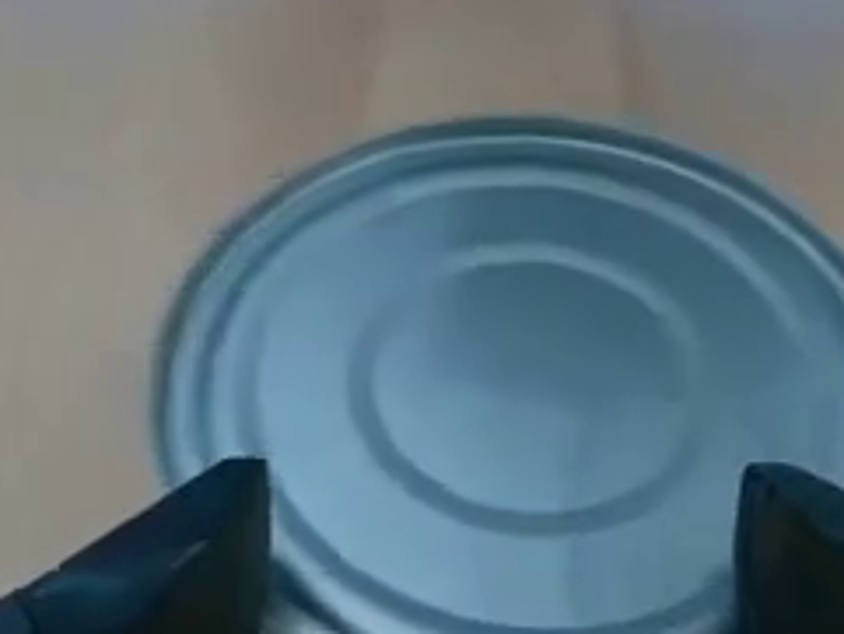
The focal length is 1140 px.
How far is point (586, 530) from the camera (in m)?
0.12
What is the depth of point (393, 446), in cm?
12.1
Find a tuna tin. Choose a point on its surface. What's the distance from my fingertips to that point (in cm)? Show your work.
Where the fingertips would meet: pixel (510, 519), depth ≈ 11.0 cm
Tuna tin: pixel (516, 324), depth ≈ 12.9 cm
Forward = object depth - fingertip depth = 12.9 - 11.0 = 1.9 cm
Right of the fingertips ≈ 0.2 cm
Down from the fingertips ≈ -1.9 cm
Total distance = √(forward² + right² + down²) = √(1.9² + 0.2² + (-1.9)²) = 2.7 cm
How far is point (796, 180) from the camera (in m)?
0.19
